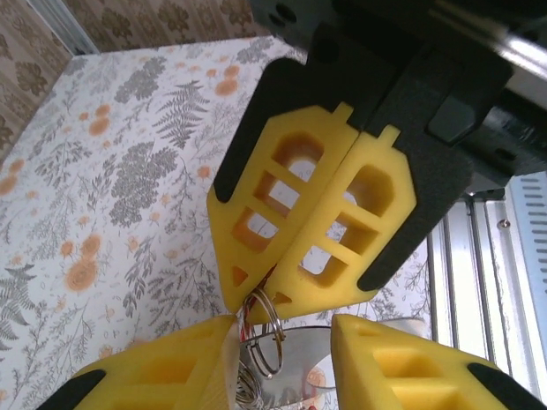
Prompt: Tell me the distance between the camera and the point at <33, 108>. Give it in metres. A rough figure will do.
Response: around 0.71 meters

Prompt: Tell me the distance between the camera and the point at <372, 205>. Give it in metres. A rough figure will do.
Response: around 0.09 meters

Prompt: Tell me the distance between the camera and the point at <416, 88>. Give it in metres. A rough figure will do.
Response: around 0.07 meters

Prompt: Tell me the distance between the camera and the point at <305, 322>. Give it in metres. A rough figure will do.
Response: around 0.36 meters

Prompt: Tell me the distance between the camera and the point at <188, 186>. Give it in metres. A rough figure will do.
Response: around 0.50 meters

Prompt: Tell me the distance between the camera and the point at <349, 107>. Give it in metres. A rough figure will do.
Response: around 0.08 meters

